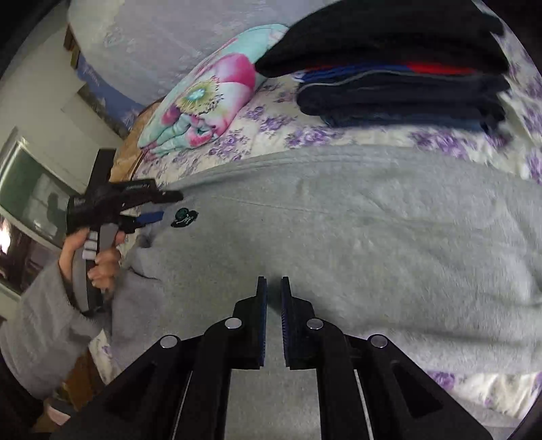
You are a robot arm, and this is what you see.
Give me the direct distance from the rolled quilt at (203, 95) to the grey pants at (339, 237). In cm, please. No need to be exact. 32
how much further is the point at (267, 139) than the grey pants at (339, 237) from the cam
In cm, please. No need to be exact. 12
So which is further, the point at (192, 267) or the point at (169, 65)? point at (169, 65)
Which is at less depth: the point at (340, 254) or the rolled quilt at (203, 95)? point at (340, 254)
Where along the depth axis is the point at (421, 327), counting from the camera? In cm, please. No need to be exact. 9
